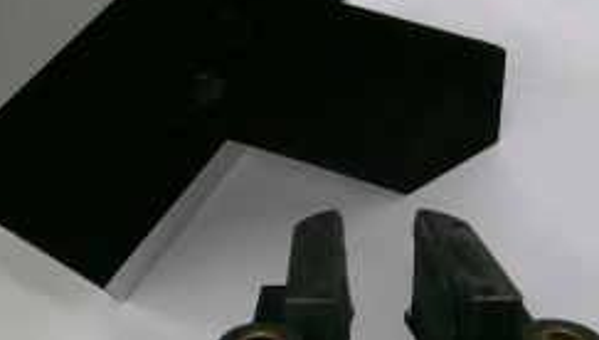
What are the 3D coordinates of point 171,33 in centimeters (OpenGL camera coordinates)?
(-2.9, 3.1, -12.9)

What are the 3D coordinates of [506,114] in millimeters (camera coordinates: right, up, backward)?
(89, 24, -227)

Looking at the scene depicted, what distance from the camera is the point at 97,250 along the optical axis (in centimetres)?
16.7

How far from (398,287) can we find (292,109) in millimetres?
82

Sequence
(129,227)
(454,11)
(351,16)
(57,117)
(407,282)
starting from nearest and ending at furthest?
(57,117) → (351,16) → (129,227) → (407,282) → (454,11)

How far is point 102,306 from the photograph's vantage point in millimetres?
208

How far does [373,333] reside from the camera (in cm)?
18.9

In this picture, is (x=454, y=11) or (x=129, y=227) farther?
(x=454, y=11)

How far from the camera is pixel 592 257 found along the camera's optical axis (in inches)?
7.55

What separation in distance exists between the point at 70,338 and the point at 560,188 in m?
0.20

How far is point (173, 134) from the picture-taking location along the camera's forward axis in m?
0.16

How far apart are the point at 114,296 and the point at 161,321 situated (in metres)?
0.02

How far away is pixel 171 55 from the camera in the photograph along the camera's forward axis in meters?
0.13

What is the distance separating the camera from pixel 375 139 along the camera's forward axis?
183 mm

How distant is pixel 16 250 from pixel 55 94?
138 mm

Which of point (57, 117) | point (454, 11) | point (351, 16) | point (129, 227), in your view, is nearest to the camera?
point (57, 117)

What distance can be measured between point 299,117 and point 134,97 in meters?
0.05

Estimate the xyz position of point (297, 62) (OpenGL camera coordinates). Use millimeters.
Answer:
(0, 29, -149)

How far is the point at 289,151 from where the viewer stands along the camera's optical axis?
0.17 m

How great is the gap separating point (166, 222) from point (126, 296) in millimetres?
36

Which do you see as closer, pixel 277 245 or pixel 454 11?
pixel 277 245

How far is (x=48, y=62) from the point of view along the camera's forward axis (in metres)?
0.11
